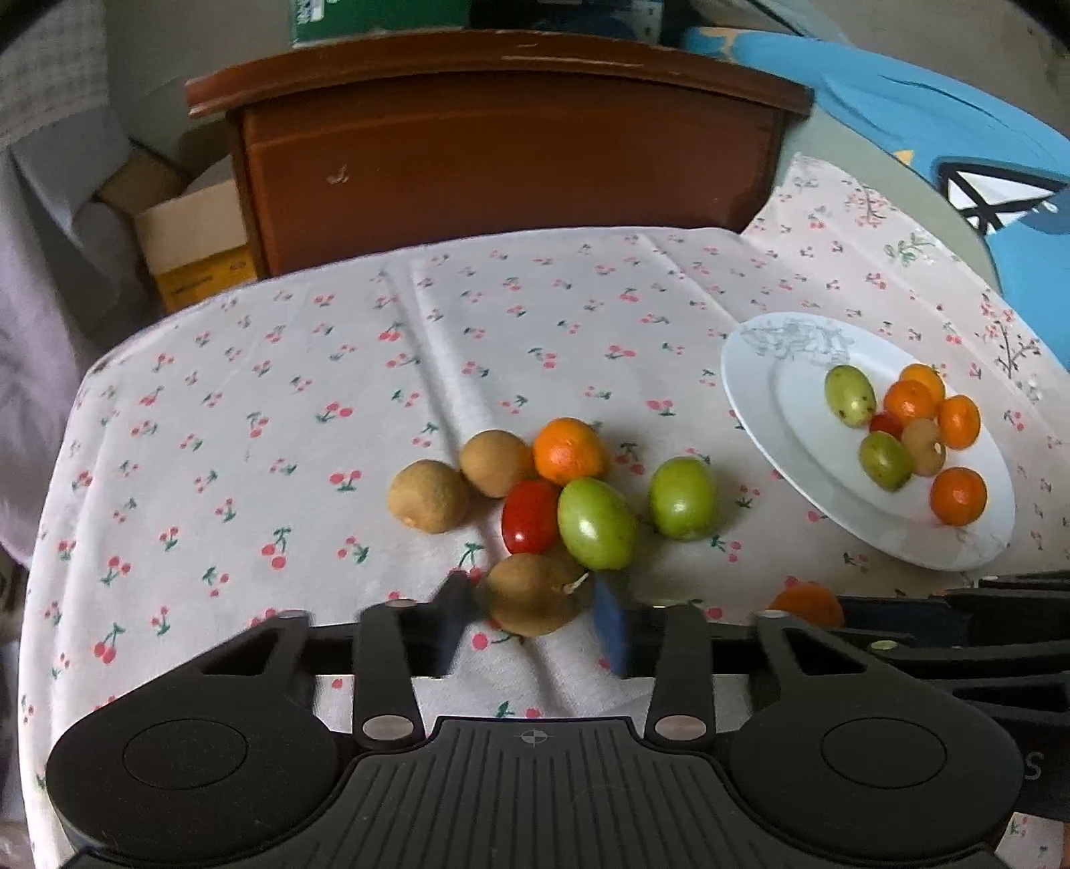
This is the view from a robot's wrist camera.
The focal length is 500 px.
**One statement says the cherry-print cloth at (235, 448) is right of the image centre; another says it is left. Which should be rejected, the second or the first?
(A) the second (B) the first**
B

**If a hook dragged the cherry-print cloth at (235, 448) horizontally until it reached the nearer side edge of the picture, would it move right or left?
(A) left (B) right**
A

